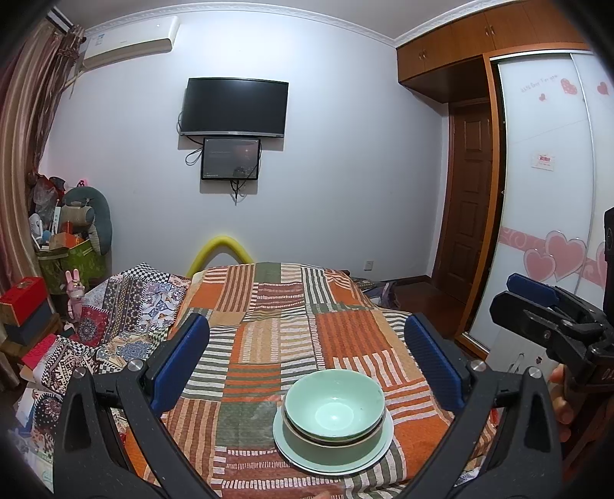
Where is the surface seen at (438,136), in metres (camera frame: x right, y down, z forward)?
(1.390, -1.186, 2.043)

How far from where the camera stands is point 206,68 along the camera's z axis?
4.067ft

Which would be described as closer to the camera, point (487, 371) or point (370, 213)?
point (487, 371)

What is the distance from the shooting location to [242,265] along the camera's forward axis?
3.300ft

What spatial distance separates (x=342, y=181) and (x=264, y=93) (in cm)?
92.0

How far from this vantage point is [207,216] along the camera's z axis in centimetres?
156.7

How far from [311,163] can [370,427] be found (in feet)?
5.613

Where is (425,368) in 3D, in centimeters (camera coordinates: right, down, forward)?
(5.5, 5.7, 9.1)

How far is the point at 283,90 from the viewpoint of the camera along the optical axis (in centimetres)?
141.1

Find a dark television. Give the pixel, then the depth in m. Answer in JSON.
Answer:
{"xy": [235, 108], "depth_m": 1.349}

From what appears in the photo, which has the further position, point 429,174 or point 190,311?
point 429,174

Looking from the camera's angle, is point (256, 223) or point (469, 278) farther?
point (469, 278)

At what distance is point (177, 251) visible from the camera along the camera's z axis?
155.3 cm

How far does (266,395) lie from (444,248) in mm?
2367

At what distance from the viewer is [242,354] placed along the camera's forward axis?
505 mm

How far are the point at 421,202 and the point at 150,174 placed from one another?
2.413m

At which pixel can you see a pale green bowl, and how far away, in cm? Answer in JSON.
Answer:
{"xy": [334, 401], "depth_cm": 33.0}

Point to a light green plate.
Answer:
(380,449)

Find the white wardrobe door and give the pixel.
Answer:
(545, 192)

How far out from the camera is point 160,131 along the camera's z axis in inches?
50.42

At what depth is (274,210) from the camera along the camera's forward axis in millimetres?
1720

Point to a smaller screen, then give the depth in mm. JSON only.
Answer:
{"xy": [231, 159], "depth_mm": 1448}
